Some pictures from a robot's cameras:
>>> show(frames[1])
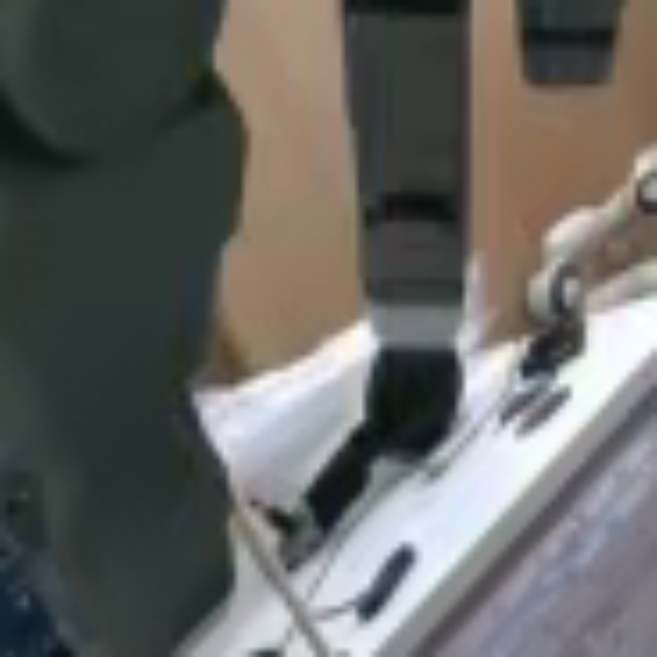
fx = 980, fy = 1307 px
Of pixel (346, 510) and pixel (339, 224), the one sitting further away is pixel (339, 224).
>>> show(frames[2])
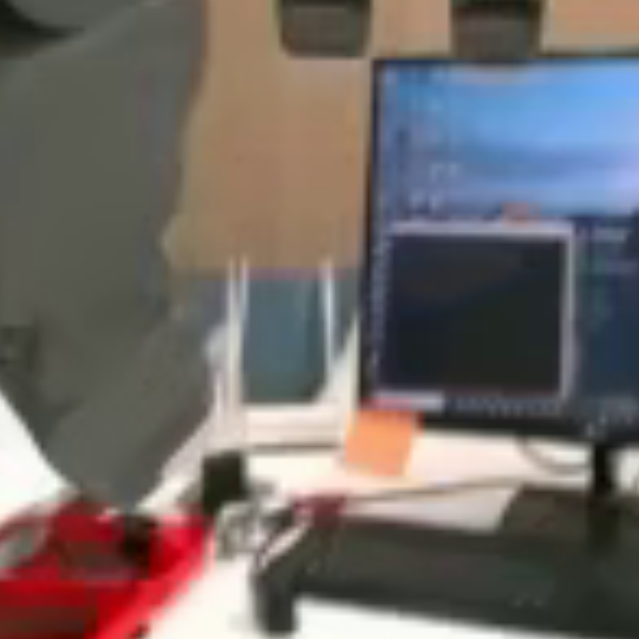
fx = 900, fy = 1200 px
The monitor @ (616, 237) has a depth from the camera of 0.927 m.
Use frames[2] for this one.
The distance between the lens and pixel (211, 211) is 2.916 m.
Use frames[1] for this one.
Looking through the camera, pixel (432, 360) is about 1.041 m away.
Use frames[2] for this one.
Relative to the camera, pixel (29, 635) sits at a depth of 0.761 m.
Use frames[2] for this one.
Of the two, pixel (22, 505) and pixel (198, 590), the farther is pixel (22, 505).
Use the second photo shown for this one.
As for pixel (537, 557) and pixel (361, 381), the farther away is pixel (361, 381).
